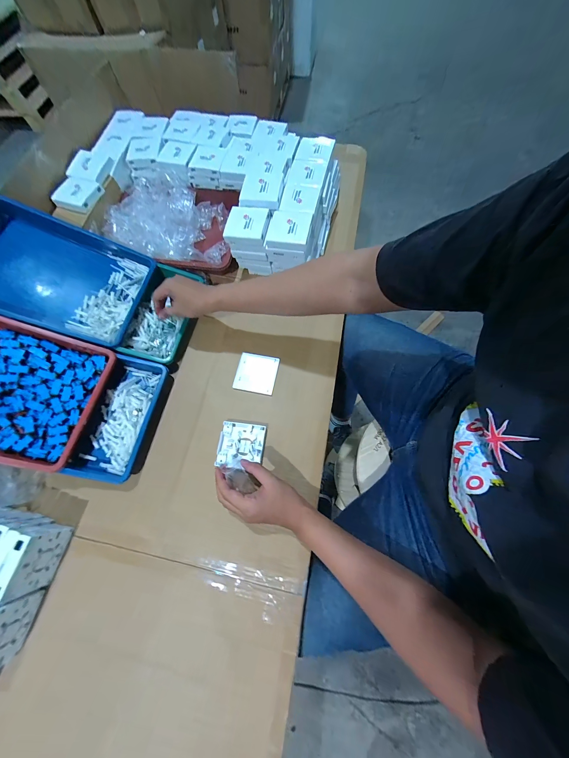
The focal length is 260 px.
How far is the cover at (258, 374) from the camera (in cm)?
56.4
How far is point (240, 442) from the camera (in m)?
0.50
